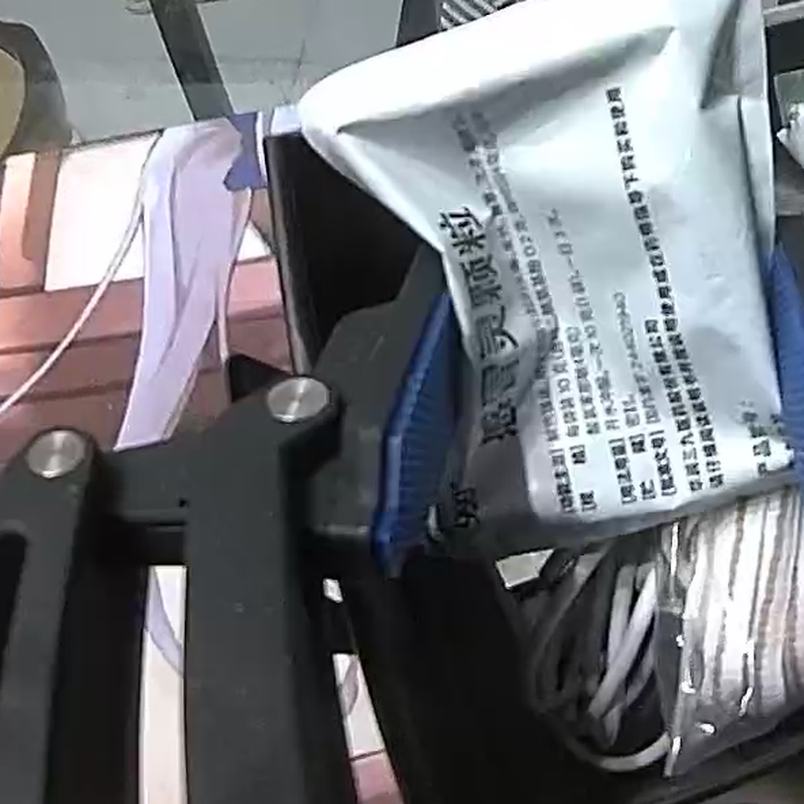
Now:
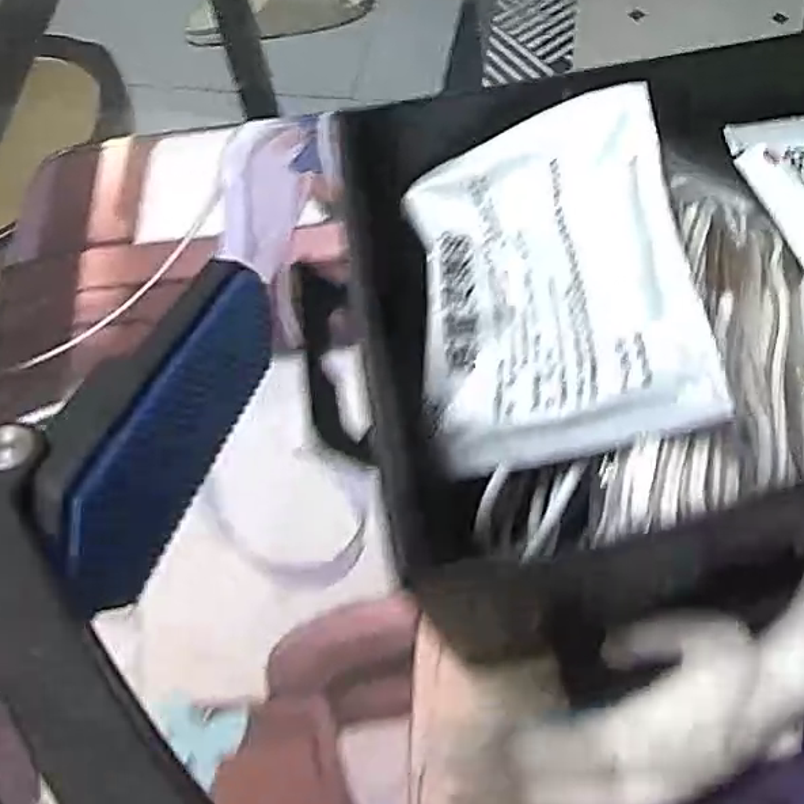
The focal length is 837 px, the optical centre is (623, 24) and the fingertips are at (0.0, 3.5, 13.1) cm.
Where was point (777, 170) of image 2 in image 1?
out of view
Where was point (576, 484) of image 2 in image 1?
[651, 614]
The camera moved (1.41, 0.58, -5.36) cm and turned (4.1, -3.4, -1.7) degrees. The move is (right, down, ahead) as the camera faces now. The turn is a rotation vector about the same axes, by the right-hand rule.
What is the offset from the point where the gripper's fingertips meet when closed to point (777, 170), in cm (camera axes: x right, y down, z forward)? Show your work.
Match in image 1: out of view, so can't triangulate
Depth by eye: about 22.0 cm
Right of the camera = (x - centre x) * depth / focal length = (777 - 623) * 22.0 / 837 = 4.0 cm
Down from the camera = (y - centre y) * depth / focal length = (170 - 24) * 22.0 / 837 = 3.8 cm
From the fingertips = (right, down, depth) - fingertips = (4.0, 3.8, 22.0) - (0.0, 3.5, 13.1) = (4.0, 0.3, 8.9) cm
Between the fingers? no
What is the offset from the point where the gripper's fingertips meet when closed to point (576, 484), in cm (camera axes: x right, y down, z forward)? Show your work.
Match in image 1: (651, 614)
Lens distortion: too large to triangulate
Depth by eye: about 15.0 cm
Right of the camera: about -0.9 cm
Down from the camera: about 9.2 cm
From the fingertips = (right, down, depth) - fingertips = (-0.9, 9.2, 15.0) - (0.0, 3.5, 13.1) = (-0.9, 5.7, 1.9) cm
Between the fingers? no
